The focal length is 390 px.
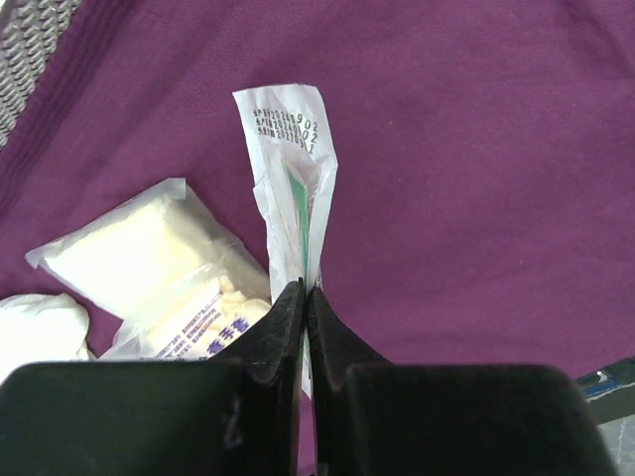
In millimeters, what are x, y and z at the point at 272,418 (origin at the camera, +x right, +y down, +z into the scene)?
(-5, 24, 51)

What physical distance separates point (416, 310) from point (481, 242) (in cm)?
5.8

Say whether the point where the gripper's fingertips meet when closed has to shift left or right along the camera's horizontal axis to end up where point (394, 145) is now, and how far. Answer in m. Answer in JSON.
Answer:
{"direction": "right", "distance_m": 0.037}

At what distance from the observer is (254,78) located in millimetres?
149

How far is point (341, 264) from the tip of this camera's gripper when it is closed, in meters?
0.061

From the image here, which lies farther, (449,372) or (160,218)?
(160,218)

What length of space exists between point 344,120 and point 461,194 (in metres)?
0.065

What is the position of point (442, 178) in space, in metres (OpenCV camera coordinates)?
(0.059, -0.028, 0.173)

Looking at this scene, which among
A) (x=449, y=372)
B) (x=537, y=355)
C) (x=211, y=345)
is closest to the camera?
(x=449, y=372)

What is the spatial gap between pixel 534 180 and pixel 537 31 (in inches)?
2.49

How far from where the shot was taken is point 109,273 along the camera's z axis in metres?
0.188

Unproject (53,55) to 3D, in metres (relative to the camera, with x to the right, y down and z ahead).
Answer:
(-0.097, -0.070, 0.146)

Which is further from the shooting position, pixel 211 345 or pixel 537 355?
pixel 537 355

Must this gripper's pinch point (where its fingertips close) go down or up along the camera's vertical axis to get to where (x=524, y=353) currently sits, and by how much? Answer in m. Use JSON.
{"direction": "down", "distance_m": 0.056}

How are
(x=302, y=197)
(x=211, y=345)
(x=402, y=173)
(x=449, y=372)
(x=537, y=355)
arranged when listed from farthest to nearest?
(x=537, y=355), (x=211, y=345), (x=402, y=173), (x=302, y=197), (x=449, y=372)

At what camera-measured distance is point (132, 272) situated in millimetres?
187

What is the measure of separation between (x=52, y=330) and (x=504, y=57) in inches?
10.38

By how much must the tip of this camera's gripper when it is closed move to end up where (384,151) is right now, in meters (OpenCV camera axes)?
(0.033, -0.057, 0.017)

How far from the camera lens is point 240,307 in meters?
0.188

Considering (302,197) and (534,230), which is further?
(534,230)

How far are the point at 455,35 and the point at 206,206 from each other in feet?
0.413

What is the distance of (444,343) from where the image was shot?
248mm

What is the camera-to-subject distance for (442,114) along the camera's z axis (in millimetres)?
155

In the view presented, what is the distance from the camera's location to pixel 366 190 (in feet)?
0.586

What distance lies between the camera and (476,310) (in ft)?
0.747

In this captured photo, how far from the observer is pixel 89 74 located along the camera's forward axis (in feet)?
0.490

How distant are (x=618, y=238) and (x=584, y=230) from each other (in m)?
0.020
